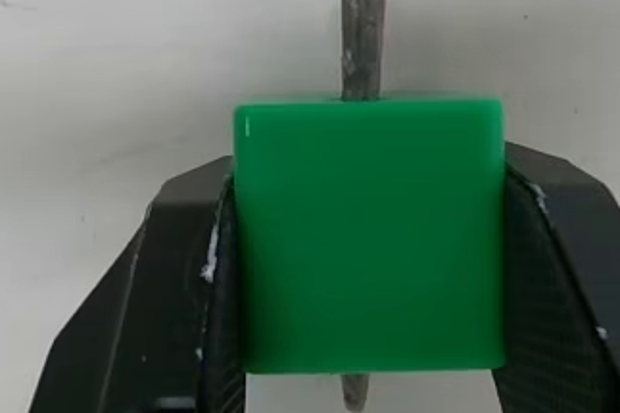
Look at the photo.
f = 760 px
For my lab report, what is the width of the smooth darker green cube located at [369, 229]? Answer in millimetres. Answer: 27 mm
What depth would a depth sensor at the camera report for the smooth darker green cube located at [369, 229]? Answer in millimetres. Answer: 80 mm
